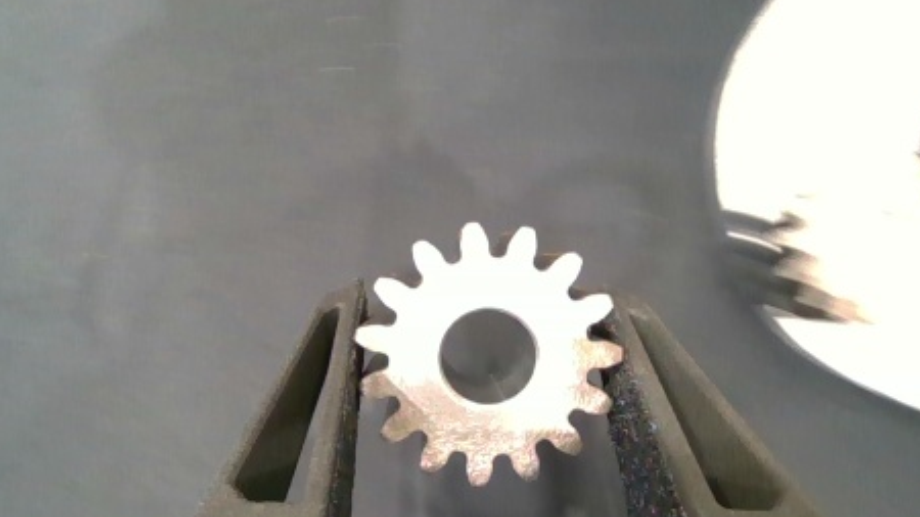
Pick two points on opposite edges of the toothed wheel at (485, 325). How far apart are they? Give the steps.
True size ≈ 3.7 cm
Opposite edges: (472, 223), (503, 454)
Size in pixels = √((503 - 472)² + (454 - 223)²) = 233 px
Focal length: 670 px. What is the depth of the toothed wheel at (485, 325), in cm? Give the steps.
Depth = focal length × true size / size in pixels = 670 × 3.7 / 233 = 10.6 cm
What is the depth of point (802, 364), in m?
0.193
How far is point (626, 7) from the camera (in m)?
0.188
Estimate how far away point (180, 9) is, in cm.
18.5
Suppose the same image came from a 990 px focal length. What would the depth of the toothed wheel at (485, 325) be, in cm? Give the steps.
Depth = focal length × true size / size in pixels = 990 × 3.7 / 233 = 15.7 cm
